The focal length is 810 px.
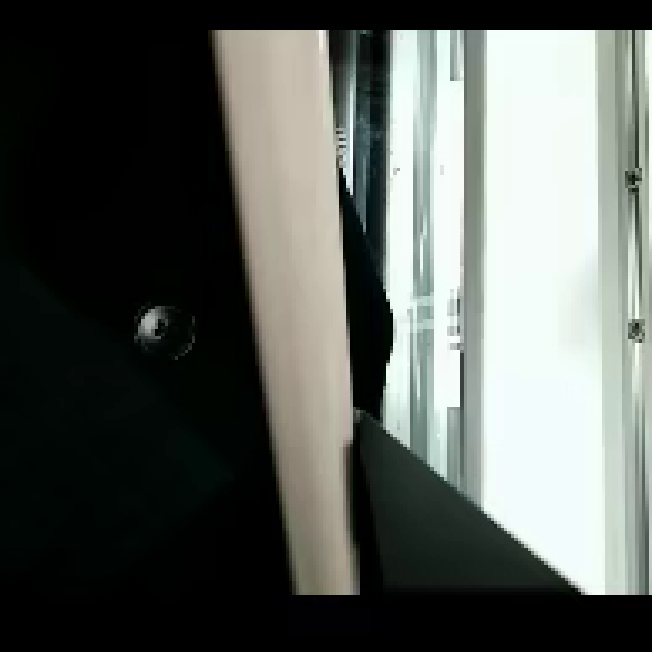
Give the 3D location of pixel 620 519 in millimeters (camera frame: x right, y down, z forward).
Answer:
(125, 82, 344)

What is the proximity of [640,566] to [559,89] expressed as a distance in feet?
0.687

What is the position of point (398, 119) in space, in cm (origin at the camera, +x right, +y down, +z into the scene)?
(2.9, -8.3, 32.4)

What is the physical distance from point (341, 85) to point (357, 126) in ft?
0.056

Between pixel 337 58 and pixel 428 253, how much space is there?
0.277 ft

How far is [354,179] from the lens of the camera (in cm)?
31.4

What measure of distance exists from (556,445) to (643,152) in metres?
0.140

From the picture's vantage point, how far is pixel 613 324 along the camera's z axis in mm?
353

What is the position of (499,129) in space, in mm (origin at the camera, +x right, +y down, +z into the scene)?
(73, -83, 342)

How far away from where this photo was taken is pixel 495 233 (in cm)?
33.6

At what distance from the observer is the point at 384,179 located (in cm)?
31.9

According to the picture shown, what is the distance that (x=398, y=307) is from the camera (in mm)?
316

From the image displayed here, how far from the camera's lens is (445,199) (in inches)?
12.92

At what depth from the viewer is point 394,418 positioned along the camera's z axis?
0.312 metres

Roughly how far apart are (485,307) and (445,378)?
3.5 cm

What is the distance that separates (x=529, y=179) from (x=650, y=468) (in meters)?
0.135

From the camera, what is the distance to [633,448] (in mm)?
349

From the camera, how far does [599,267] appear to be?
1.160ft
